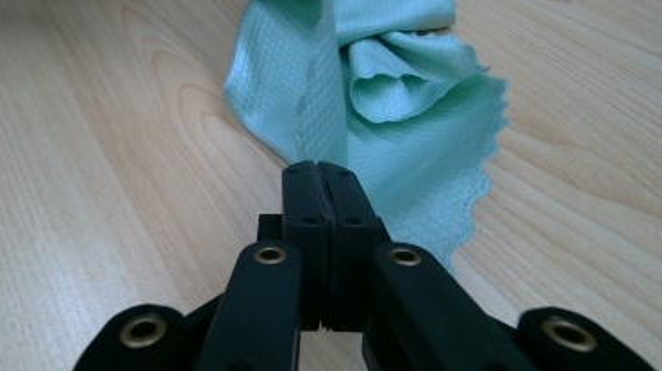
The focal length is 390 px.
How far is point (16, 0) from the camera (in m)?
0.22
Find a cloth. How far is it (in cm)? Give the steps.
Pixel: (363, 93)
Opposite edges: (231, 68), (499, 130)
Size in the image = sqrt((499 - 231)**2 + (130 - 68)**2) = 275 px
True size ~ 12.1 cm
Depth = focal length * true size / size in the image = 390 * 12.1 / 275 = 17.2 cm
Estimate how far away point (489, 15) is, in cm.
22.2
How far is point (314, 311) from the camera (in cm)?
8.2
